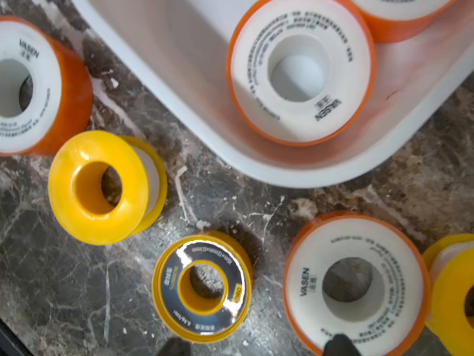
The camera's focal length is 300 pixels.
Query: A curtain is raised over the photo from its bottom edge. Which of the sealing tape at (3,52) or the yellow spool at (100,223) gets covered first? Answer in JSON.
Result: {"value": "the yellow spool"}
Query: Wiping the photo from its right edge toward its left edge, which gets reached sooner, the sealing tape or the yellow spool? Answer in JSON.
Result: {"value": "the yellow spool"}
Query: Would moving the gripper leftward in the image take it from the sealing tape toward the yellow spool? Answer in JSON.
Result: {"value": "no"}
